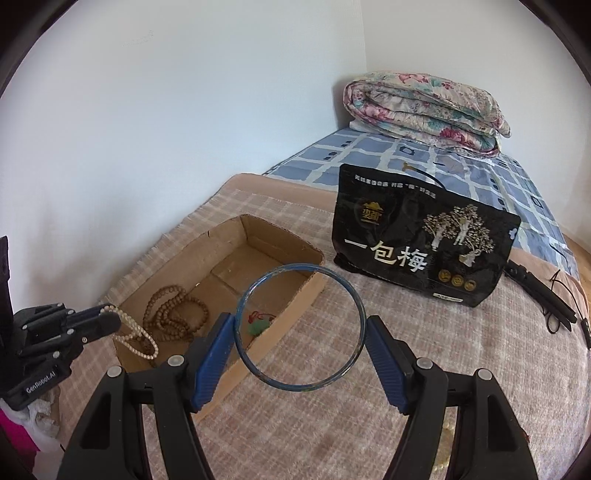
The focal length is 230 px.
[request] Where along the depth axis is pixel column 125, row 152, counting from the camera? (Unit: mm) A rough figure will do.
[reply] Around 289 millimetres.
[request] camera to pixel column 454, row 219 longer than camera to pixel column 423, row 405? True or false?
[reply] True.
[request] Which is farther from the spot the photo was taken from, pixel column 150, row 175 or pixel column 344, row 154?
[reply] Pixel column 344, row 154.
